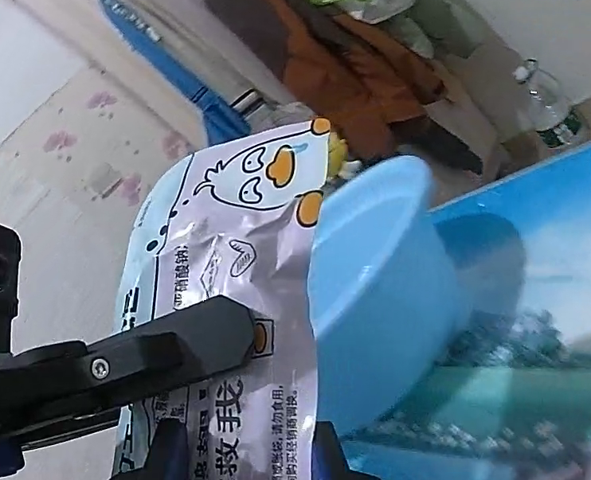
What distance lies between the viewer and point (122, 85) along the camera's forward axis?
138.3 cm

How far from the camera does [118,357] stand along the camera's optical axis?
4.17 inches

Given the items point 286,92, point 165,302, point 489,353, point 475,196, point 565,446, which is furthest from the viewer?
point 286,92

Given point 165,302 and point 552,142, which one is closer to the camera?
point 165,302

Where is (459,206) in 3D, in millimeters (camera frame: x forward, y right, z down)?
(453, 159, -35)

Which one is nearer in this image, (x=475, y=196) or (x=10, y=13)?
(x=475, y=196)

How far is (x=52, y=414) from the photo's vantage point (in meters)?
0.099

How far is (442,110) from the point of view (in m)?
1.425

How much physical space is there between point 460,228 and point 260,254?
32.7cm

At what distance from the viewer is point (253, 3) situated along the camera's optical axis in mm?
981

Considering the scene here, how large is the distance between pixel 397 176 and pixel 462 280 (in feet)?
0.301

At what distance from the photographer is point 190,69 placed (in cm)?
110.9

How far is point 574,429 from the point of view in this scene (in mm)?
175

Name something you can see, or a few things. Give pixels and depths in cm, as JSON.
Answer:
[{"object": "packet", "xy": [276, 449], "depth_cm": 10.8}, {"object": "basin", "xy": [393, 301], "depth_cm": 26.5}]

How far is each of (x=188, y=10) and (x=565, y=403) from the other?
1138 millimetres

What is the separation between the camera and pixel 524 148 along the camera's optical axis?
5.164ft

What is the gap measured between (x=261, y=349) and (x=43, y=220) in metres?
1.255

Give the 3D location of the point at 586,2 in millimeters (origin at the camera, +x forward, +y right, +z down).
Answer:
(1099, 853, -710)
